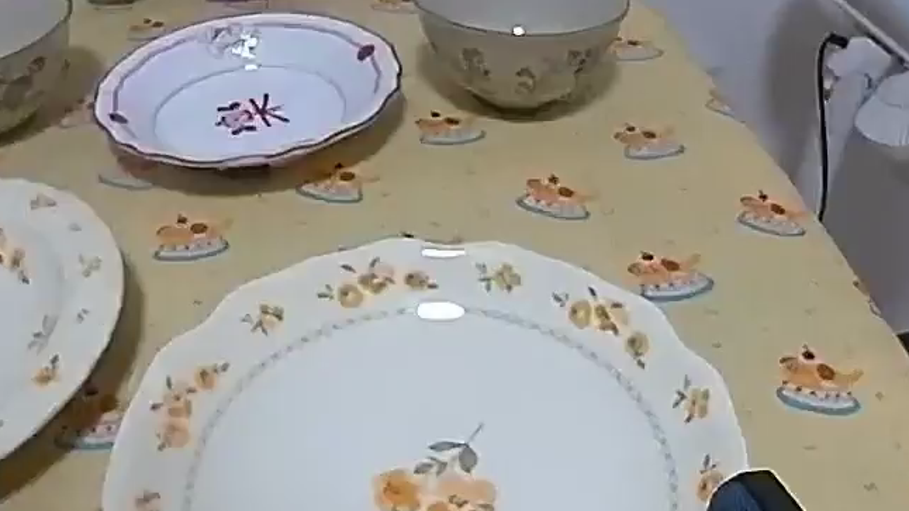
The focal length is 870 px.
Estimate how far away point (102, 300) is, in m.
0.346
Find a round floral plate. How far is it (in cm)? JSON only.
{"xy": [246, 87], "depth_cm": 53.3}
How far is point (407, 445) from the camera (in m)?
0.312
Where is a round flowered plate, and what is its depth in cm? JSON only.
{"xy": [403, 500], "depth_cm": 29.3}
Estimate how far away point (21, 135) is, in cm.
52.3
